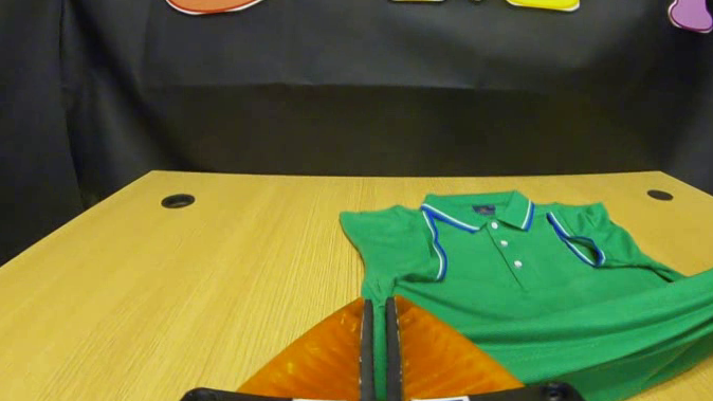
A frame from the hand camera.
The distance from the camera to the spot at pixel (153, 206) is 44.9 centimetres.
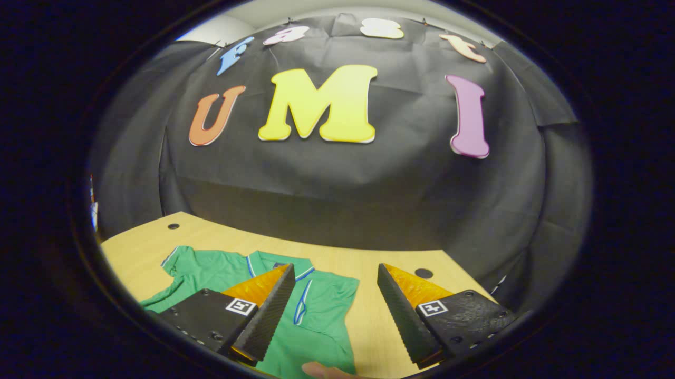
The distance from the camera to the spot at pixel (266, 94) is 44.3 centimetres.
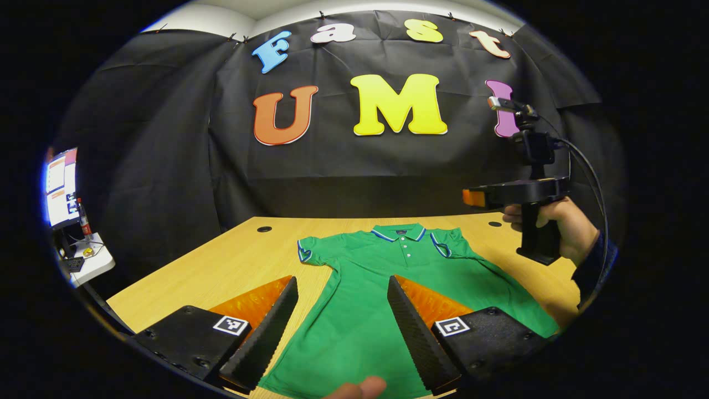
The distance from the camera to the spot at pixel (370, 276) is 29.3 centimetres.
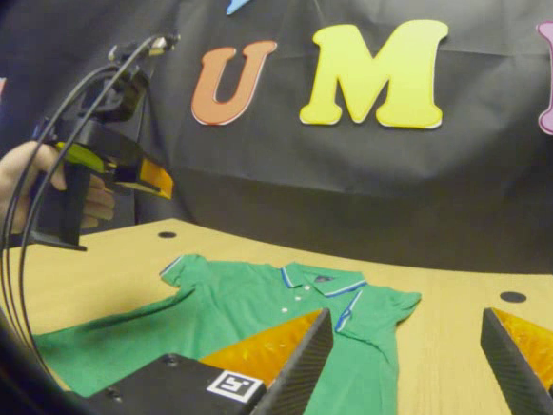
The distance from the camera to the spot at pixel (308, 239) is 78.1 centimetres.
